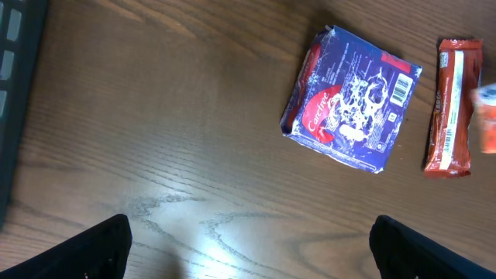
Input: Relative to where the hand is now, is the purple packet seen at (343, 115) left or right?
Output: right
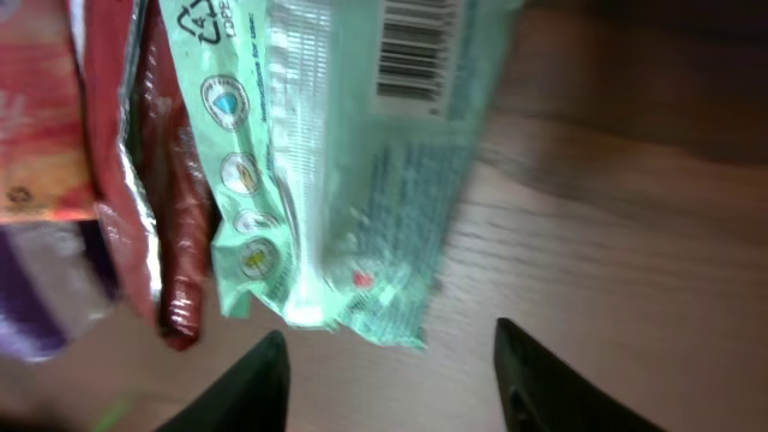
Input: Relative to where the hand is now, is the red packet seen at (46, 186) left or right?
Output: left
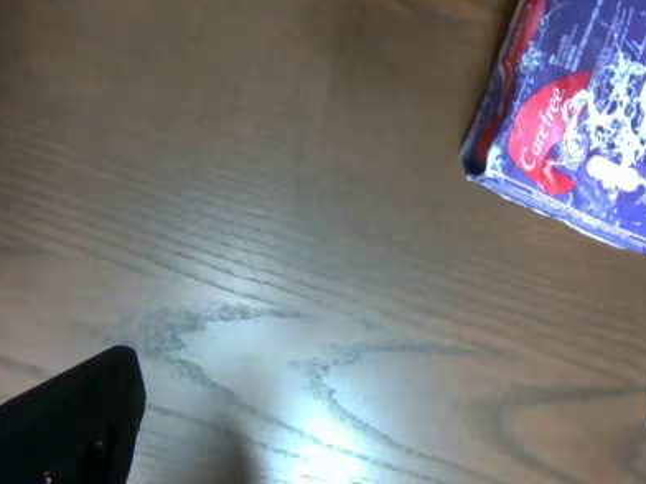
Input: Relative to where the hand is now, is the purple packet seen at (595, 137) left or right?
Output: right
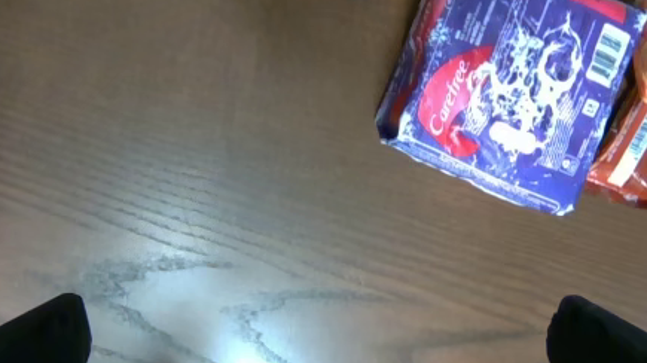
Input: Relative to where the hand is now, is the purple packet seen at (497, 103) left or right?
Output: right
